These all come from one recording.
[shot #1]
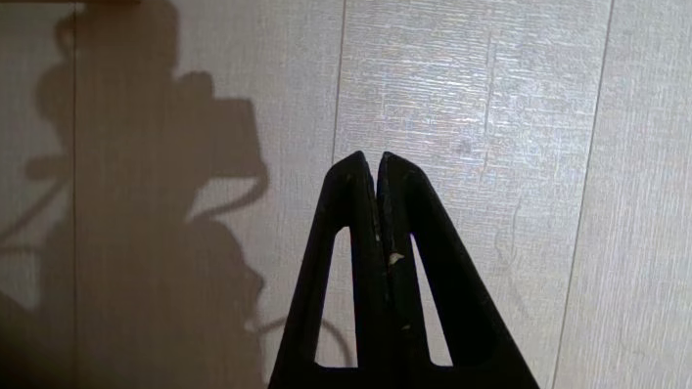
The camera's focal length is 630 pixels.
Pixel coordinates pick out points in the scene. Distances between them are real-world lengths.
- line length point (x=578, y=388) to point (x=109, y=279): 404 mm
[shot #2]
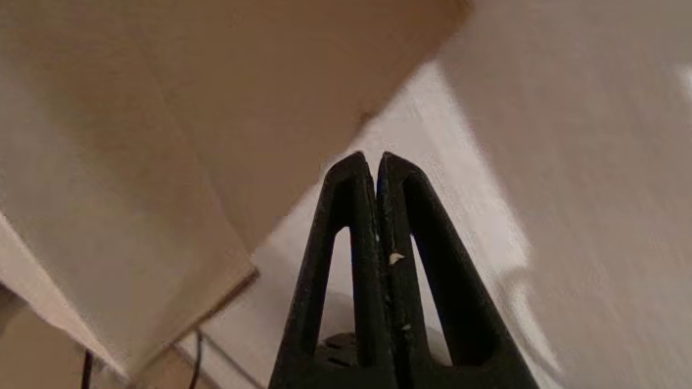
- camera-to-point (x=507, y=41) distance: 216 mm
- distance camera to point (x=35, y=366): 1127 mm
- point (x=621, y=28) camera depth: 187 mm
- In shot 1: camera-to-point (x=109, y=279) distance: 509 mm
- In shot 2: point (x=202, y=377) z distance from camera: 1256 mm
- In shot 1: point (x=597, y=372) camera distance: 535 mm
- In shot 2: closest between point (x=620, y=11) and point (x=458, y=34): point (x=620, y=11)
